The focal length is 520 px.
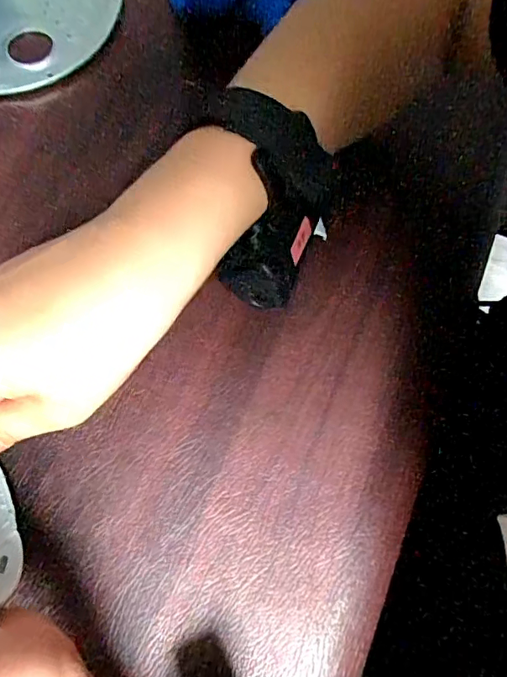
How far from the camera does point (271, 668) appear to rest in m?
0.258

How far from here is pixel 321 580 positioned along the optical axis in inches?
10.73

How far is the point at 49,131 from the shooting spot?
1.176 ft

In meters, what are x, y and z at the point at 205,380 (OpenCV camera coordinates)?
(-0.029, 0.025, 0.303)

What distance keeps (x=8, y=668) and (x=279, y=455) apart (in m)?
0.175

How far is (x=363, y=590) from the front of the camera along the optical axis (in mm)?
273

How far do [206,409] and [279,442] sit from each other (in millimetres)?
46

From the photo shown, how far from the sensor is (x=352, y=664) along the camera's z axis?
26.5cm

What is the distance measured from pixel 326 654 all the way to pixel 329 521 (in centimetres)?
6.4

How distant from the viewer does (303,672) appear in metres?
0.258

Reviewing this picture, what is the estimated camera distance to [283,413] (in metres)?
0.301

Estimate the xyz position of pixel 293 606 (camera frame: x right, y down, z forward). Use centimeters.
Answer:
(2.0, 13.8, 26.8)

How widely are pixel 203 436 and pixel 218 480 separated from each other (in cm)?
2.6

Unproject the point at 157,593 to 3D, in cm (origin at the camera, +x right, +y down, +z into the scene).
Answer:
(-5.0, 13.2, 26.2)

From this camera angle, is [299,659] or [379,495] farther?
[379,495]

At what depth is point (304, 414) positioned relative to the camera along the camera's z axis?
302 millimetres

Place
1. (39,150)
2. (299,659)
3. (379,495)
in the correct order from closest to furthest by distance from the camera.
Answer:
(299,659), (379,495), (39,150)

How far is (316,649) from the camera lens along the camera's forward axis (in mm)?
263

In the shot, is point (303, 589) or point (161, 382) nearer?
point (303, 589)

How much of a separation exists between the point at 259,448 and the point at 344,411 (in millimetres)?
54

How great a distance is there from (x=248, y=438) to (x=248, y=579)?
7.4 cm

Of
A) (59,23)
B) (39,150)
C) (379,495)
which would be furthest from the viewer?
(59,23)

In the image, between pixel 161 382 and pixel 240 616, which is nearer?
pixel 240 616
